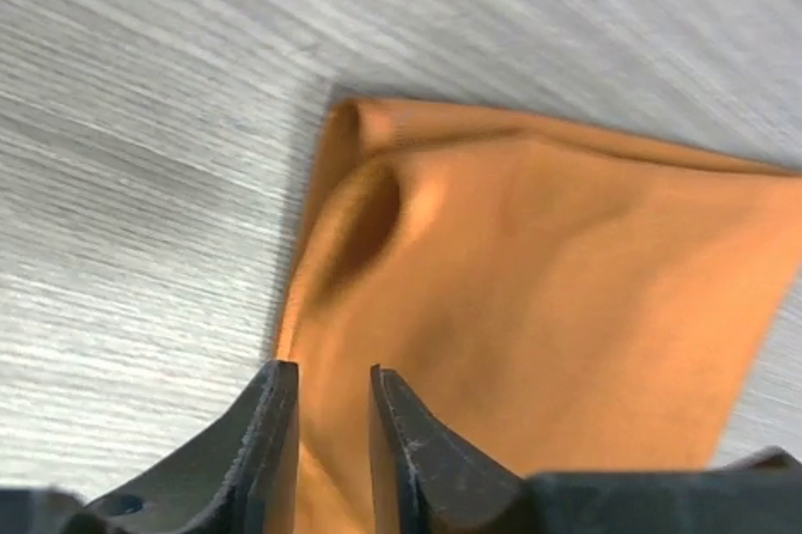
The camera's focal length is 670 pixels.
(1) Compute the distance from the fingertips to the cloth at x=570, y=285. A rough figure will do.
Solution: I estimate 14 cm.
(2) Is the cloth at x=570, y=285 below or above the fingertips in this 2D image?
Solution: In the 2D image, the cloth at x=570, y=285 is above the fingertips.
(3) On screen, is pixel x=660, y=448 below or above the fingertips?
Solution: In the frame, pixel x=660, y=448 is below the fingertips.
